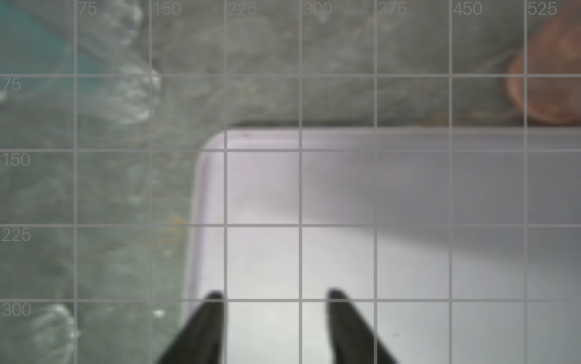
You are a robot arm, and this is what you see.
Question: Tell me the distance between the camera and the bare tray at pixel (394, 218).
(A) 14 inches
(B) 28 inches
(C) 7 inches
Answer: (C) 7 inches

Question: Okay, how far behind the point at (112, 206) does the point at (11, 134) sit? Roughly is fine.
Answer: 2 inches

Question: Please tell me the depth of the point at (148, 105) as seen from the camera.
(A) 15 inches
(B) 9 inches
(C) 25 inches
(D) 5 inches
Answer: (B) 9 inches

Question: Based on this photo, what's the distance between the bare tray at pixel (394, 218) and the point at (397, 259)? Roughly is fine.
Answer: 1 inch

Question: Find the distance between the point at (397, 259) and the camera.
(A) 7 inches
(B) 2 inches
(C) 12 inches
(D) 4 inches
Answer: (A) 7 inches

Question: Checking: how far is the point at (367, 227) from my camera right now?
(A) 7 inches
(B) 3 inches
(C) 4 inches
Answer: (A) 7 inches

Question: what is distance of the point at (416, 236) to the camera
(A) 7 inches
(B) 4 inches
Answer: (A) 7 inches

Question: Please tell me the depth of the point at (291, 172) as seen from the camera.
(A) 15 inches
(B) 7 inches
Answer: (B) 7 inches

